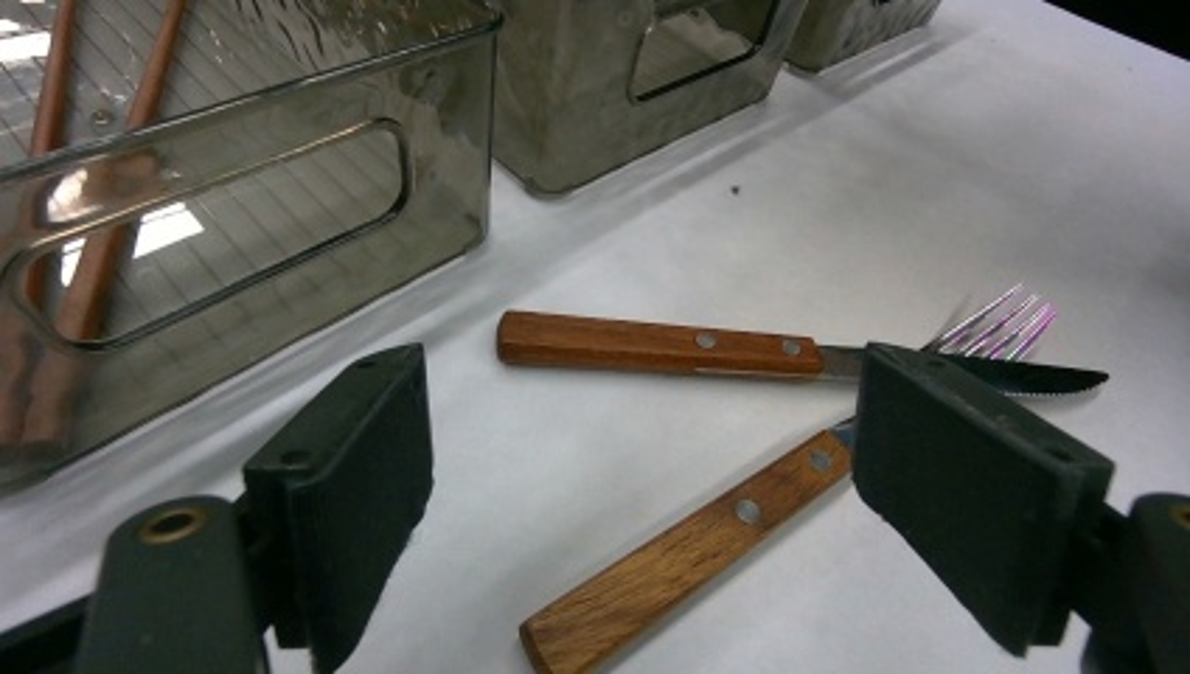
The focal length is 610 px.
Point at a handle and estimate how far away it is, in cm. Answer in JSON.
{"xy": [610, 610], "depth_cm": 13.5}
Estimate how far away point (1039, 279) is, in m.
0.247
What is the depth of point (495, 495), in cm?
15.7
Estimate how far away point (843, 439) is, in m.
0.169
